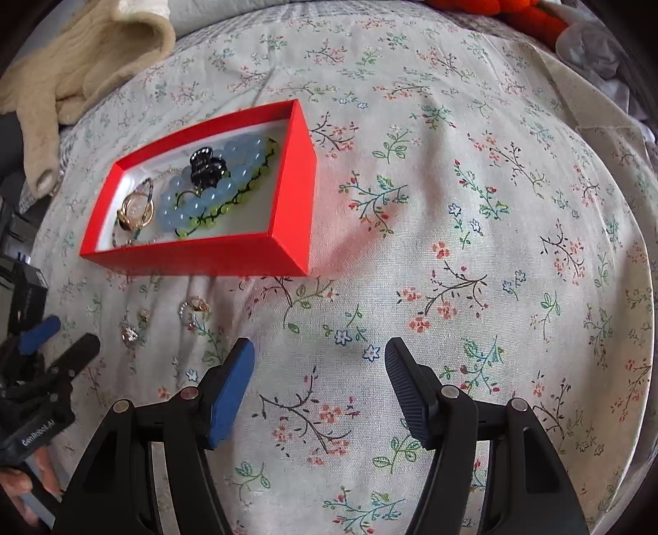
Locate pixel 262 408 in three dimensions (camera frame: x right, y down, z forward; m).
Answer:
(-0.033, 0.073, 0.126)

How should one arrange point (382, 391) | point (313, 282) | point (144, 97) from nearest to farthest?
point (382, 391)
point (313, 282)
point (144, 97)

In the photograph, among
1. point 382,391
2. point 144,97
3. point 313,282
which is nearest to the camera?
point 382,391

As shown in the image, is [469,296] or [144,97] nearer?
[469,296]

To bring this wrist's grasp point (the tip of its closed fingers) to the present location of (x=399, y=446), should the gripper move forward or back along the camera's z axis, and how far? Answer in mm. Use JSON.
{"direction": "back", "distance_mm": 19}

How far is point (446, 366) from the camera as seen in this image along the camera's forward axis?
12.3 cm

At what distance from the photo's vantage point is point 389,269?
14.0 centimetres

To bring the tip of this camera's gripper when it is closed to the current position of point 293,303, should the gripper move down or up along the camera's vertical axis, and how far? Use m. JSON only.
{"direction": "up", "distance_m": 0.023}

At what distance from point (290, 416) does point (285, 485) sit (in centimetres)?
4.5

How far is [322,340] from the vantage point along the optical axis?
5.32 inches

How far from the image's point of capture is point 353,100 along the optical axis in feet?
0.618

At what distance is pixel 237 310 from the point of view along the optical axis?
0.490ft

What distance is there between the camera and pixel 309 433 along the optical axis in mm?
118

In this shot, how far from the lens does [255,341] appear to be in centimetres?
13.9

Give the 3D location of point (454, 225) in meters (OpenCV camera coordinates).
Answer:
(0.084, -0.033, 0.142)

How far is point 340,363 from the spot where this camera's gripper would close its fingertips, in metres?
0.013

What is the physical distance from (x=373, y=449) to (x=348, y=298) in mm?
85

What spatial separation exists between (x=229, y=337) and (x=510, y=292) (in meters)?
0.179

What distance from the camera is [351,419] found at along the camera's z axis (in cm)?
11.9

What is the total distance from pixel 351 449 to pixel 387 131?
0.220 metres

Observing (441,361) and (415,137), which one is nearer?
(441,361)

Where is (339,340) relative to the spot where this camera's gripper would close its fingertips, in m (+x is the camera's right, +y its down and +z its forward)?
(0.009, -0.003, 0.005)

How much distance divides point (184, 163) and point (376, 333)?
17.5 cm

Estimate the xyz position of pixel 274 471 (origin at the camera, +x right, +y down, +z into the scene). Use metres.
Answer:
(-0.026, 0.108, 0.110)

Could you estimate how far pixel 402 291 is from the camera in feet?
0.451

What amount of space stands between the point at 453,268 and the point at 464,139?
11.8 cm

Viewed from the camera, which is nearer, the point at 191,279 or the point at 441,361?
the point at 441,361
